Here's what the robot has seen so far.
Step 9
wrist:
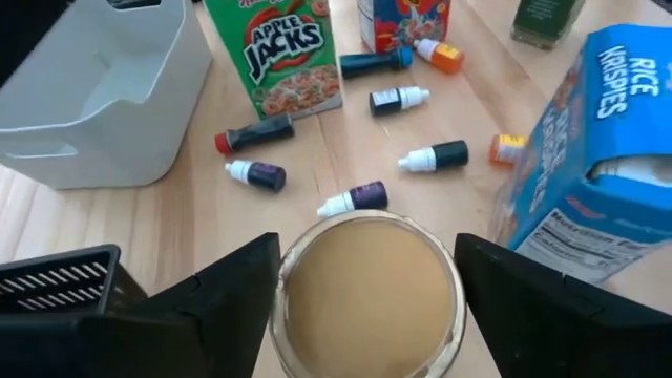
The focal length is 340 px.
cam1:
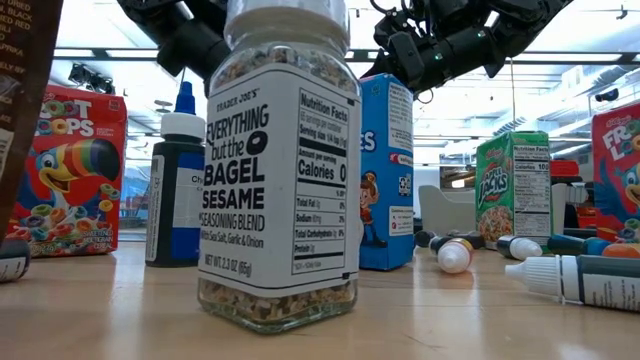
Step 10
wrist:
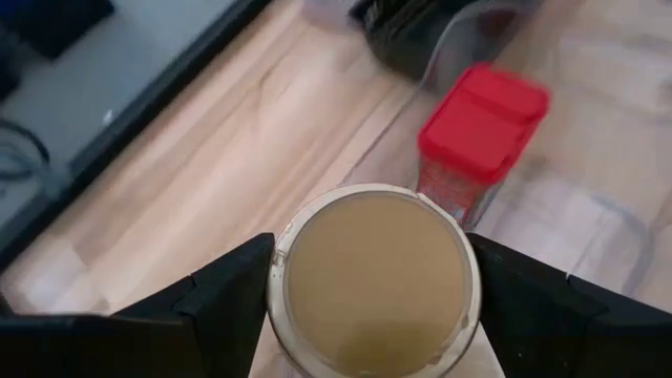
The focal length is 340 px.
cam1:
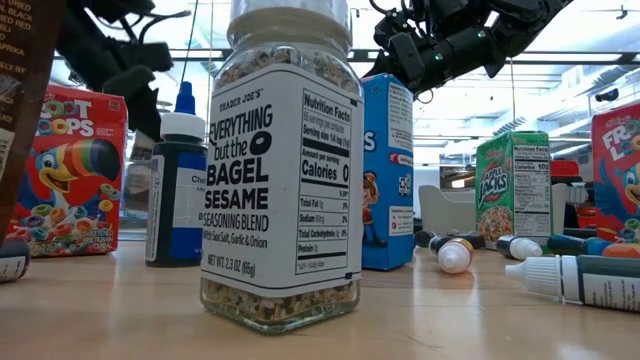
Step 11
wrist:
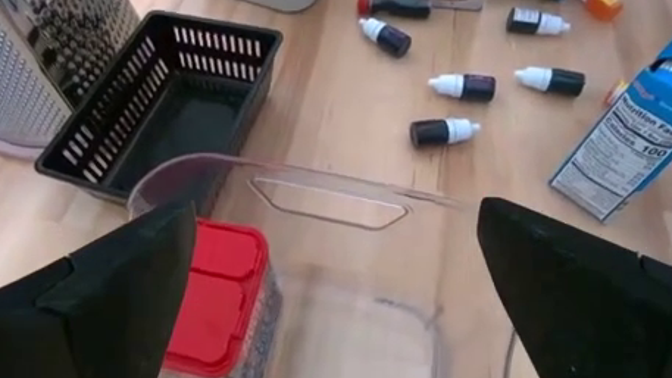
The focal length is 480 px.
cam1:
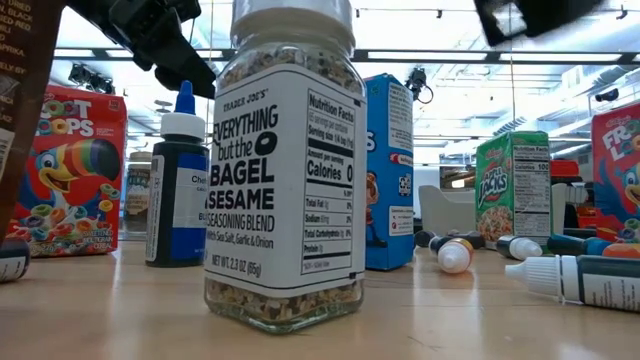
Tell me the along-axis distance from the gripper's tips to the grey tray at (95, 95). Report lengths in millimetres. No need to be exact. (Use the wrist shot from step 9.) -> about 267 mm
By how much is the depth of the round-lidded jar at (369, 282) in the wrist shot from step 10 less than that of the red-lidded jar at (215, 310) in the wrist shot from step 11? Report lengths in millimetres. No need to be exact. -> 110 mm
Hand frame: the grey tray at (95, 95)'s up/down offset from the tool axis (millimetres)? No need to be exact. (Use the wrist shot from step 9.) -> 31 mm up
